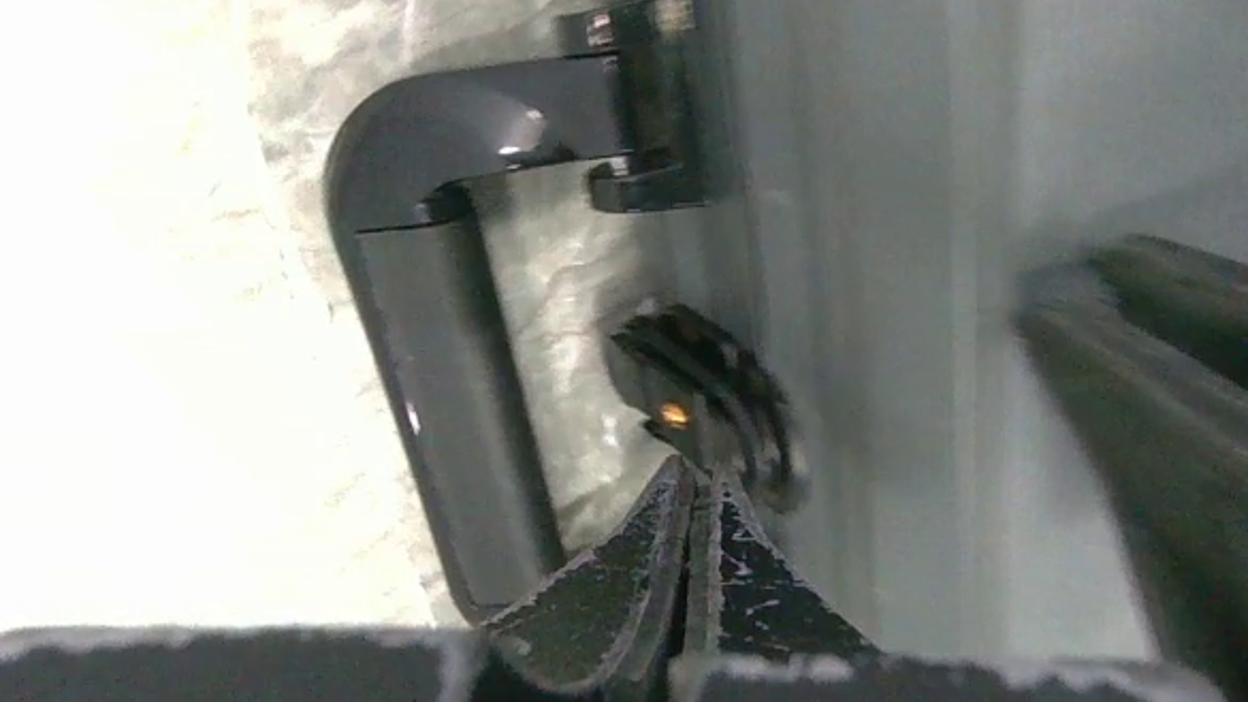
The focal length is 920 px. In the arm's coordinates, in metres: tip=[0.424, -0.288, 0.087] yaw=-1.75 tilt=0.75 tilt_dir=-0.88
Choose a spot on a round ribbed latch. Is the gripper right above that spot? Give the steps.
Round ribbed latch: pixel (711, 395)
Where the gripper would land: (549, 353)
Error right in the picture ≈ 0.015 m
Error up in the picture ≈ 0.004 m
Picture right, in the arm's axes = (cos(yaw), sin(yaw)) = (cos(-1.75), sin(-1.75)) = (-0.178, -0.984)
Picture up, in the arm's axes = (-sin(yaw), cos(yaw)) = (0.984, -0.178)
Move = error right * picture right + error up * picture up = 0.015 * (-0.178, -0.984) + 0.004 * (0.984, -0.178) = (0.001, -0.015) m
Target = tip + move = (0.424, -0.288) + (0.001, -0.015) = (0.425, -0.303) m
Distance to move = sqrt(0.001^2 + (-0.015)^2) = 0.015 m
Lined up (within 0.02 m)? 0.015 < 0.02, so yes
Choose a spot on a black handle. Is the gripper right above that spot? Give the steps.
Black handle: pixel (459, 342)
Where the gripper would land: (549, 353)
Error right in the picture ≈ -0.024 m
Error up in the picture ≈ 0.012 m
Picture right, in the arm's axes = (cos(yaw), sin(yaw)) = (cos(-1.75), sin(-1.75)) = (-0.178, -0.984)
Picture up, in the arm's axes = (-sin(yaw), cos(yaw)) = (0.984, -0.178)
Move = error right * picture right + error up * picture up = -0.024 * (-0.178, -0.984) + 0.012 * (0.984, -0.178) = (0.016, 0.021) m
Target = tip + move = (0.424, -0.288) + (0.016, 0.021) = (0.440, -0.267) m
Distance to move = sqrt(0.016^2 + 0.021^2) = 0.026 m
Lined up (within 0.02 m)? 0.026 >= 0.02, so no
